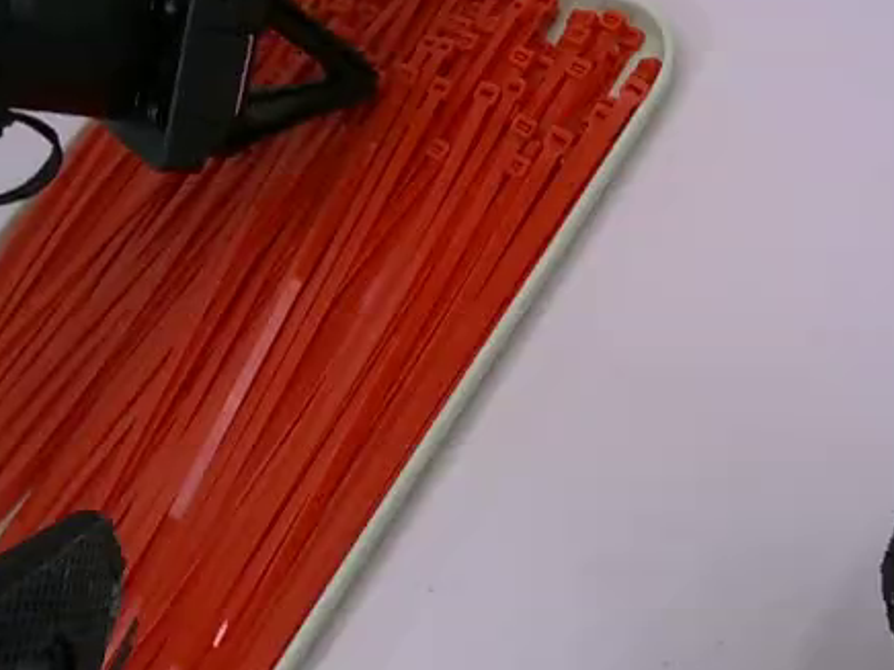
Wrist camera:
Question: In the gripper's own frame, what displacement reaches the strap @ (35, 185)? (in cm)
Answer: left: 23.3, down: 6.8 and forward: 30.2

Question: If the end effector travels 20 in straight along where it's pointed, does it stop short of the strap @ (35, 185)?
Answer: no

